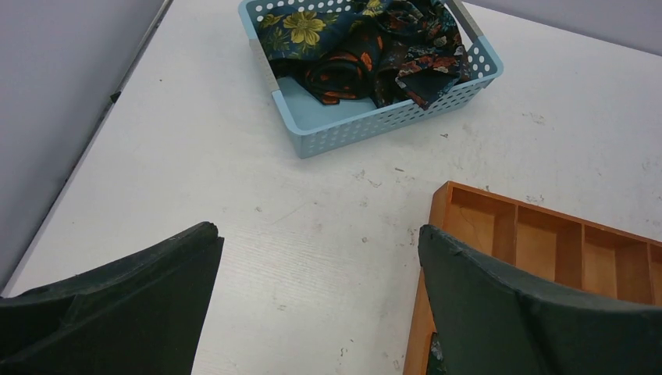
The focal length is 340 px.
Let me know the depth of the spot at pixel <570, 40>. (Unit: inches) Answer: 22.9 inches.
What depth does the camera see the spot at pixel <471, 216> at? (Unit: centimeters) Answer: 44.3 centimeters.
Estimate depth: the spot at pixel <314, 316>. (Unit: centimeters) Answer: 38.3 centimeters.
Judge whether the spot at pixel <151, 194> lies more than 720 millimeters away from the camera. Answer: Nope.
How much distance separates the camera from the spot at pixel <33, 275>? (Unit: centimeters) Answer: 36.7 centimeters.
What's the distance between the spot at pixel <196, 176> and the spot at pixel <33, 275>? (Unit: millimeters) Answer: 200 millimeters.
